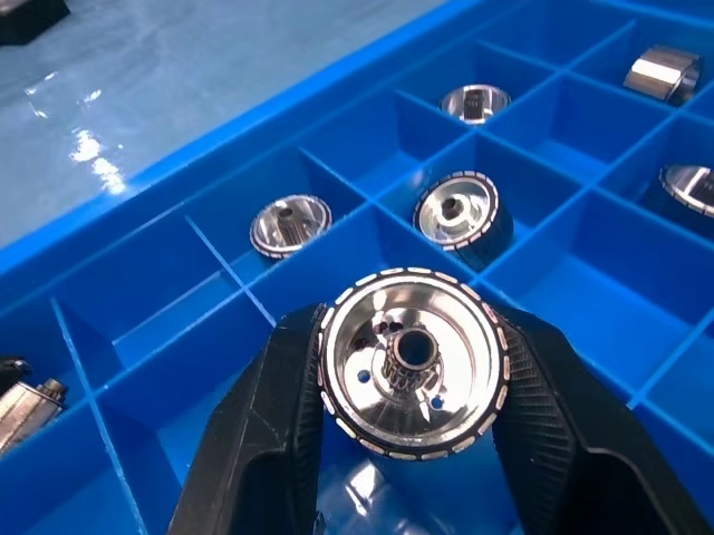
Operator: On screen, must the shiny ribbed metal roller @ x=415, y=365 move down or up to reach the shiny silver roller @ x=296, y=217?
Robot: Up.
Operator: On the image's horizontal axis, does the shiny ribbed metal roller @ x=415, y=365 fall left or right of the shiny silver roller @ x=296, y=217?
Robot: Right.
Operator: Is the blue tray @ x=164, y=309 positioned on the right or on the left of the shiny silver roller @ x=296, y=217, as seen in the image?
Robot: Left.
